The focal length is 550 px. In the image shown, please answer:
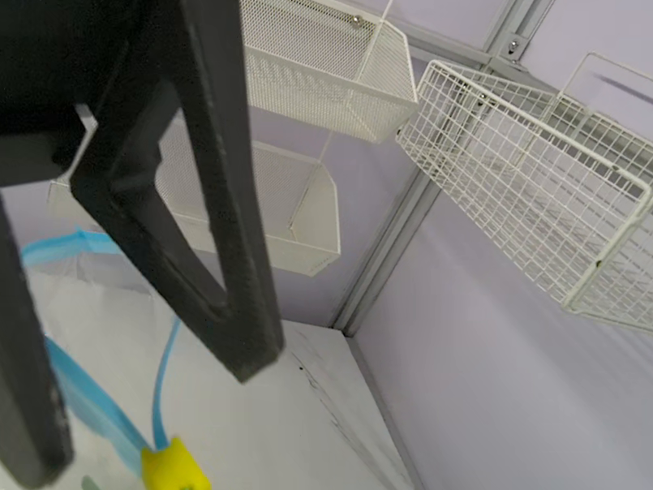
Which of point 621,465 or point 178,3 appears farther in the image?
point 621,465

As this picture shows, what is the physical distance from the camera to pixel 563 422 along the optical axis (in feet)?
1.918

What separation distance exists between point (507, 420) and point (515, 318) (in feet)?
0.333

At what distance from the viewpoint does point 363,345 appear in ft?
2.864

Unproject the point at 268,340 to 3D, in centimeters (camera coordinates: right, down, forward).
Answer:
(-1.3, 1.8, 11.1)

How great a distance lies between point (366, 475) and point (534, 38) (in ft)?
1.685

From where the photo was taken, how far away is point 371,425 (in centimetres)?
72.3

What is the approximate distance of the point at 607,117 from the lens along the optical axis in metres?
0.578

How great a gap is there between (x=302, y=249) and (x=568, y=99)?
0.961 ft

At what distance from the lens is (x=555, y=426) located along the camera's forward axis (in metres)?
0.589

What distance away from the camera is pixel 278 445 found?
0.617m

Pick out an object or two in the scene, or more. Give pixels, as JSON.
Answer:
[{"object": "yellow slider", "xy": [173, 471]}, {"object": "blue zipper", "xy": [88, 391]}]

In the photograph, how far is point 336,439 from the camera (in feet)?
2.206

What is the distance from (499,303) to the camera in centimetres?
68.2

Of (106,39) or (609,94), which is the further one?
(609,94)

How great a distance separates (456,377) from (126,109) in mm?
636

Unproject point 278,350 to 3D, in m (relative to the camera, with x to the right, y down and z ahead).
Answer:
(-0.011, 0.020, 0.112)

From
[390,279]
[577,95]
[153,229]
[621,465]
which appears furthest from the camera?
[390,279]
